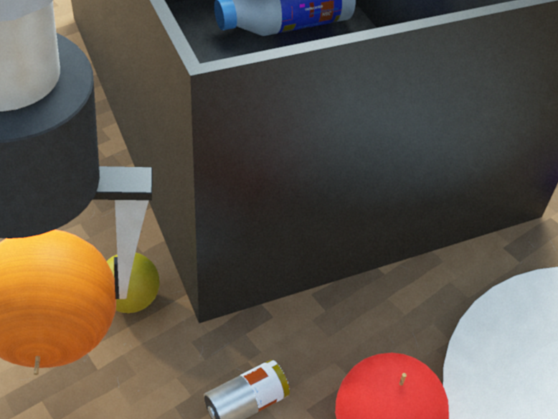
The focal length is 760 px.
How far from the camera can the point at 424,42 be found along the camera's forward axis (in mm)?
428

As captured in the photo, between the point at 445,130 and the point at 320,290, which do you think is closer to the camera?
the point at 445,130

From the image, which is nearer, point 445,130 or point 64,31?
point 445,130

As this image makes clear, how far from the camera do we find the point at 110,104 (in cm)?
68.8

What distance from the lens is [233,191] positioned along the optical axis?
1.490ft

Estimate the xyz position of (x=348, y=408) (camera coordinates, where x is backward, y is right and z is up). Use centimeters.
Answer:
(-45.0, 4.1, -11.8)

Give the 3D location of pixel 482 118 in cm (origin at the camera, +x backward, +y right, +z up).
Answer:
(-50.1, 13.4, 6.0)

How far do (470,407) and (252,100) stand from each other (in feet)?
0.812

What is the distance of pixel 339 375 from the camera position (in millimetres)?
519

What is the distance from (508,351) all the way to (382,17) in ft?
1.286

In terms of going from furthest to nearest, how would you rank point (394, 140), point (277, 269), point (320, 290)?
point (320, 290) > point (277, 269) > point (394, 140)

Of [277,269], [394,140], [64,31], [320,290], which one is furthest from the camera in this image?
[64,31]

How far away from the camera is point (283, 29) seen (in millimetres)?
759

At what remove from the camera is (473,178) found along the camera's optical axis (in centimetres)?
54.7

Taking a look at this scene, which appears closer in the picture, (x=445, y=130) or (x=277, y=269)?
(x=445, y=130)

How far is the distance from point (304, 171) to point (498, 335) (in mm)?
191

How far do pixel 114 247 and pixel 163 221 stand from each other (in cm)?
4.5

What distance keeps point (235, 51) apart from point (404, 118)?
328 millimetres

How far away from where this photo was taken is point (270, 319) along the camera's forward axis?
547 millimetres

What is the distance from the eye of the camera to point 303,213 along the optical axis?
1.630ft

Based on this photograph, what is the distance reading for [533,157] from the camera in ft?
1.837

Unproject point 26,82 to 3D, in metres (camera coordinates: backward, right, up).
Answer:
(-0.283, -0.094, 0.047)

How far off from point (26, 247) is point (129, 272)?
0.057 metres
